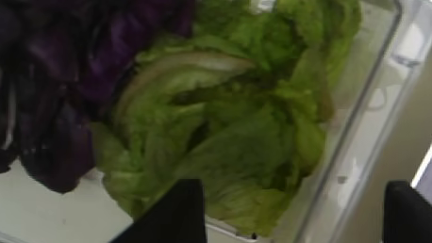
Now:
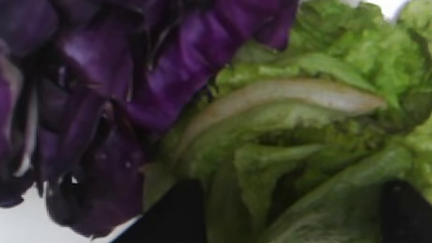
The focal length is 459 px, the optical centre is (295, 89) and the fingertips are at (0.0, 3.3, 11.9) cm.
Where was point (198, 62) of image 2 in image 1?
[124, 49]
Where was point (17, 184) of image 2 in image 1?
[4, 155]
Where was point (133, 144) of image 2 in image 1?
[82, 112]
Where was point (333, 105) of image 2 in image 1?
[214, 67]
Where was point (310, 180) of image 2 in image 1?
[213, 130]
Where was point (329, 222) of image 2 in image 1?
[223, 162]
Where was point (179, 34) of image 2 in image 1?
[109, 30]
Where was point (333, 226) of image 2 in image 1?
[227, 165]
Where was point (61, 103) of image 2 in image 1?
[32, 91]
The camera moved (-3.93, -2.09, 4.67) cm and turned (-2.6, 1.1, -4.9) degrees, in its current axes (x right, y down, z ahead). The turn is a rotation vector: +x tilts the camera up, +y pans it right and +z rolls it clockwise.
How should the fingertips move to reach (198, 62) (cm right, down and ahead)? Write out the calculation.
In image 1: (124, 49)
Lens distortion: small
Without the rotation = (124, 49) rotated by (2.6, -1.1, 4.9) degrees = (118, 12)
Disparity in x = 118 - 198 = -80 px
Pixels from centre = 118 - 295 = -177 px
Depth = (focal length × move right - pixels from centre × move ahead) / disparity = (459 × (-3.93) - (-177) × 4.67) / (-80) = (-1803.87 - (-826.59)) / (-80) = -977.28 / (-80) = 12.2 cm
Right of the camera = (x - centre x) × depth / focal length = (198 - 295) × 12.2 / 459 = -2.6 cm
Down from the camera = (y - centre y) × depth / focal length = (62 - 89) × 12.2 / 459 = -0.7 cm
From the fingertips = (right, down, depth) - fingertips = (-2.6, -0.7, 12.2) - (0.0, 3.3, 11.9) = (-2.6, -4.0, 0.3) cm
Between the fingers? no
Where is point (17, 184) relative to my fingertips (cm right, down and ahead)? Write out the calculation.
In image 1: (4, 155)
Lens distortion: small
Without the rotation = (4, 155) rotated by (2.6, -1.1, 4.9) degrees = (-11, 109)
Disparity in y = 109 - 184 = -75 px
Pixels from centre = 109 - 89 = 20 px
Depth = (focal length × move down - pixels from centre × move ahead) / disparity = (459 × (-2.09) - 20 × 4.67) / (-75) = (-959.31 - 93.4) / (-75) = -1052.71 / (-75) = 14.0 cm
Right of the camera = (x - centre x) × depth / focal length = (17 - 295) × 14.0 / 459 = -8.5 cm
Down from the camera = (y - centre y) × depth / focal length = (184 - 89) × 14.0 / 459 = 2.9 cm
From the fingertips = (right, down, depth) - fingertips = (-8.5, 2.9, 14.0) - (0.0, 3.3, 11.9) = (-8.5, -0.4, 2.1) cm
Between the fingers? no
